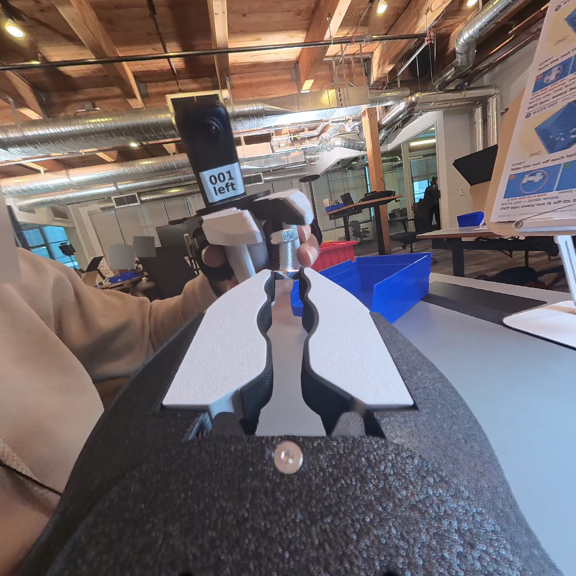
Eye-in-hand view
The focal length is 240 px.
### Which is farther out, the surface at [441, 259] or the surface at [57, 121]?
The surface at [441, 259]

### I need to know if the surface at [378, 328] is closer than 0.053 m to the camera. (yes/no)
No

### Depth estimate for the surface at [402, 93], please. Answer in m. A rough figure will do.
3.8 m

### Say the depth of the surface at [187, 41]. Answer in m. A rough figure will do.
2.9 m

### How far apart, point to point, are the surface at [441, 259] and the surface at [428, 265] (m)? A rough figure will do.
4.2 m

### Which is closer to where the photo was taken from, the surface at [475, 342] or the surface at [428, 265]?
The surface at [475, 342]

